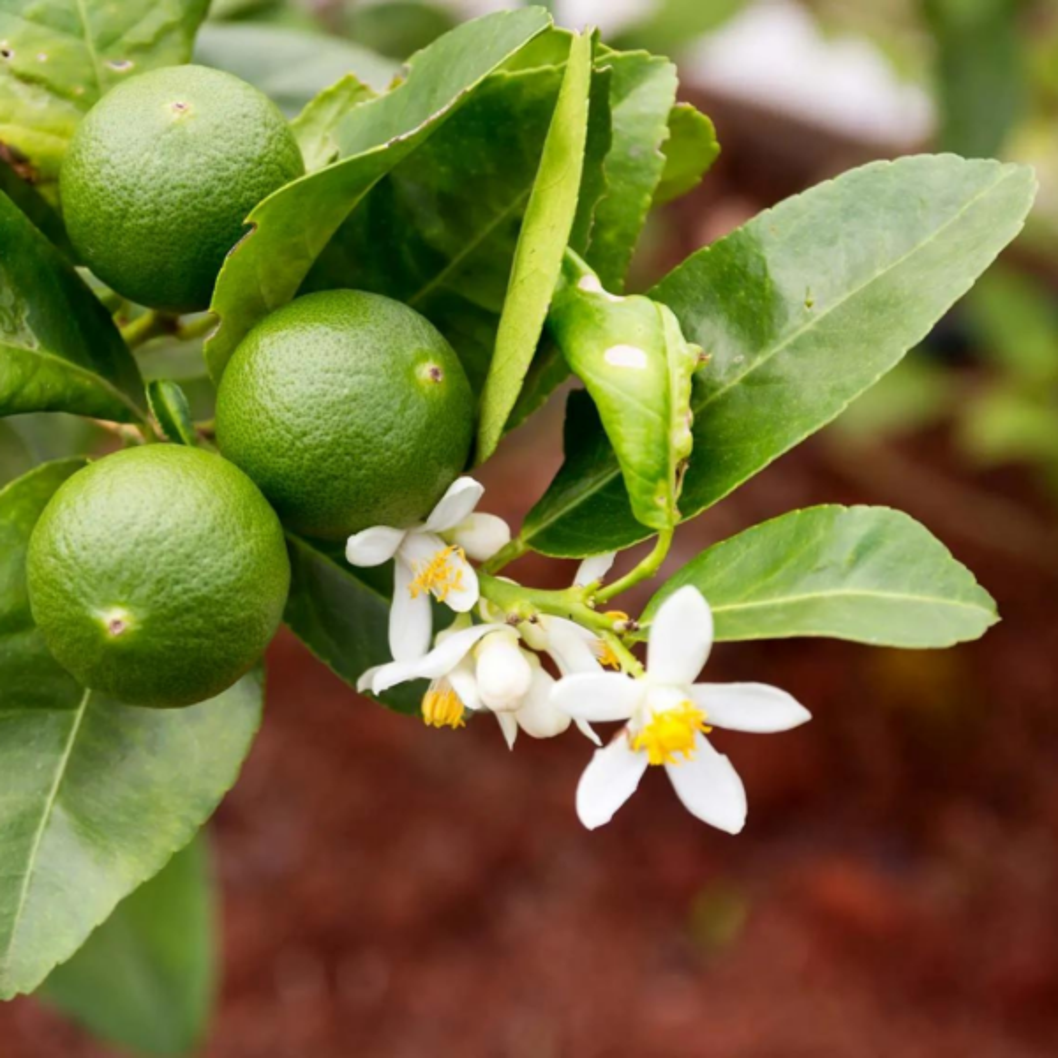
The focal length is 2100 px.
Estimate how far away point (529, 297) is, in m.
0.333
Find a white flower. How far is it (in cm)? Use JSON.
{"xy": [672, 722], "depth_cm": 32.5}
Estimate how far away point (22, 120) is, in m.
0.373
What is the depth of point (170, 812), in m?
0.357
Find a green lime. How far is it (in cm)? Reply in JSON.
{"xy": [157, 575], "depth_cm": 32.2}
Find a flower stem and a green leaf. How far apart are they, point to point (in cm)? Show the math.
Flower stem: at (542, 603), depth ≈ 34.3 cm
Green leaf: at (806, 321), depth ≈ 35.7 cm
Difference in the image plane ≈ 6.5 cm
Depth difference = 35.7 - 34.3 = 1.4 cm
Total distance = sqrt(difference in the image plane^2 + depth difference^2) = sqrt(6.5^2 + 1.4^2) = 6.6 cm
